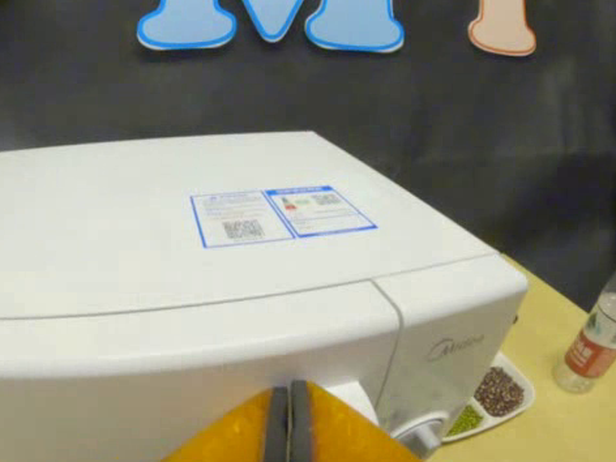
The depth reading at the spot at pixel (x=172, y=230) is 0.200m.
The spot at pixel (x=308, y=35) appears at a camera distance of 0.480m.
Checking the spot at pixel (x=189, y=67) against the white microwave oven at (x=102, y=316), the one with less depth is the white microwave oven at (x=102, y=316).
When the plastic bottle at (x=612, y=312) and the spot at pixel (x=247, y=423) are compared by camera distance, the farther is the plastic bottle at (x=612, y=312).
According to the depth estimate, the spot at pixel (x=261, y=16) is 0.448m from the camera.
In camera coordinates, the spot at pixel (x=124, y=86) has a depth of 0.427m.
